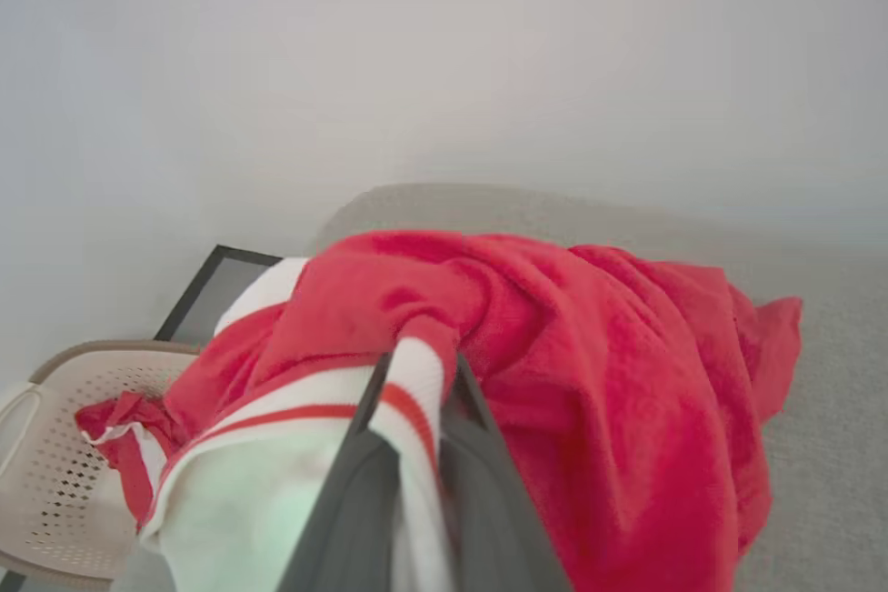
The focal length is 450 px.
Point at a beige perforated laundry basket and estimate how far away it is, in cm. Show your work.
Pixel: (46, 516)
Edges: (27, 575), (104, 341)
Size in the image = √((104 − 27)² + (575 − 341)²) = 246 px
Real size ≈ 25.3 cm
Distance from the camera = focal length × real size ÷ size in the image = 450 × 25.3 ÷ 246 = 46.3 cm
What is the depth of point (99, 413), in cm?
54.3
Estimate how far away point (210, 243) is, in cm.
73.6
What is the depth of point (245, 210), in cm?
63.4
